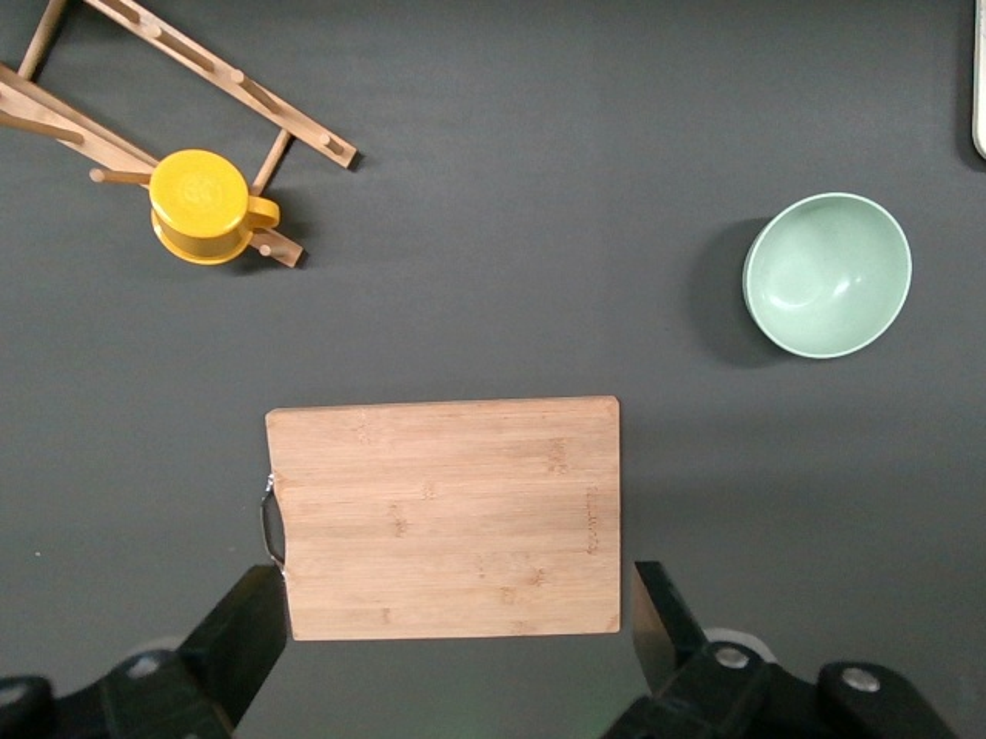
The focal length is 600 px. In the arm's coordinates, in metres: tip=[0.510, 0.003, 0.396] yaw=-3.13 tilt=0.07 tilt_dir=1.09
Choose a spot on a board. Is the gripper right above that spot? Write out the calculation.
Board: at (449, 516)
Spot straight below the gripper: (501, 378)
Error right in the picture ≈ -0.053 m
Error up in the picture ≈ -0.132 m
Picture right, in the arm's axes = (cos(yaw), sin(yaw)) = (cos(-3.13), sin(-3.13)) = (-1.000, -0.012)
Picture up, in the arm's axes = (-sin(yaw), cos(yaw)) = (0.012, -1.000)
Move = error right · picture right + error up · picture up = -0.053 · (-1.000, -0.012) + (-0.132) · (0.012, -1.000) = (0.051, 0.133) m
New position = tip + move = (0.510, 0.003) + (0.051, 0.133) = (0.561, 0.136) m
Length of the move = √(0.051² + 0.133²) = 0.142 m
Lined up (within 0.02 m)? 0.142 ≥ 0.02, so no
